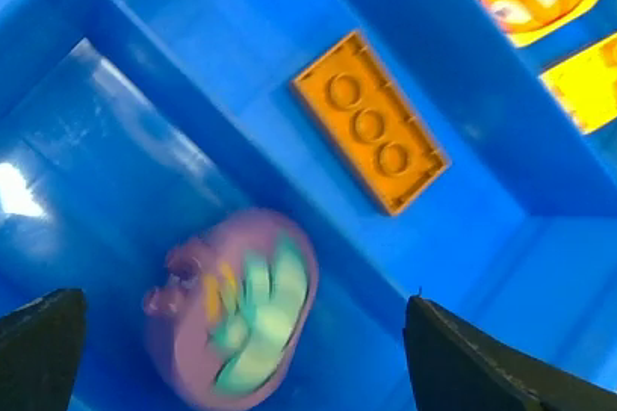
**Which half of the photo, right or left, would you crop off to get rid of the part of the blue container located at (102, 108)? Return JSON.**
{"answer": "left"}

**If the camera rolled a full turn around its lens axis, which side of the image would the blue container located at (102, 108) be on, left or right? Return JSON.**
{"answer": "left"}

